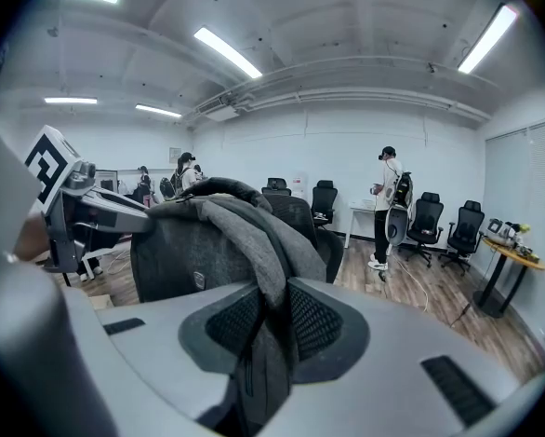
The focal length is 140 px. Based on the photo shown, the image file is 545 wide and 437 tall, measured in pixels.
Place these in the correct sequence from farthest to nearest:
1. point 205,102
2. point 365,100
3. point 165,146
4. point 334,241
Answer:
point 165,146 > point 205,102 > point 365,100 > point 334,241

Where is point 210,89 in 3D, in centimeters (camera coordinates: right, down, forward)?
(-164.3, -330.4, 267.2)

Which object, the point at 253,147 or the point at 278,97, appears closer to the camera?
the point at 278,97

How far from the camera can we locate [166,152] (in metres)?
3.958

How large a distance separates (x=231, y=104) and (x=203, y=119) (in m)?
1.927

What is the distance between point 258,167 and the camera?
342.7 centimetres

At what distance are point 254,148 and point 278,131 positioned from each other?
2.521 feet

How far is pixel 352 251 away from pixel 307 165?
1.926m

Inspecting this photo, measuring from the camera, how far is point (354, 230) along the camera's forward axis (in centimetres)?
262.7

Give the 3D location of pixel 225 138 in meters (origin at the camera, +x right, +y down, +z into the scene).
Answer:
(-1.461, -2.443, 3.836)

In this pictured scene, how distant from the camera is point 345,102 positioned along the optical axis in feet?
7.056

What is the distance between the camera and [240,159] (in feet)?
12.030

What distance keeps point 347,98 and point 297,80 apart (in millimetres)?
1109

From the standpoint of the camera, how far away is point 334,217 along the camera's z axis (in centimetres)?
275.1

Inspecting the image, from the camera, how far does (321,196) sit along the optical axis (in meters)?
2.677

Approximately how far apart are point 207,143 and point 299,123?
329.8cm

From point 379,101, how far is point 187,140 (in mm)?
6052

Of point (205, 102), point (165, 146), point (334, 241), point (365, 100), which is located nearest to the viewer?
point (334, 241)

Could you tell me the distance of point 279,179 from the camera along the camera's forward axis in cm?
219.7

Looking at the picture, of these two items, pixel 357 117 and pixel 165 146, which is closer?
pixel 357 117

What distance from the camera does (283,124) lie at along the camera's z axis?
291.0 cm

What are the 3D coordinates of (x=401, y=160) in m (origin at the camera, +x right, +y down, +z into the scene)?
(2.356, -1.032, 1.885)

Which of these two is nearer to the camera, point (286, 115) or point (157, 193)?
point (286, 115)
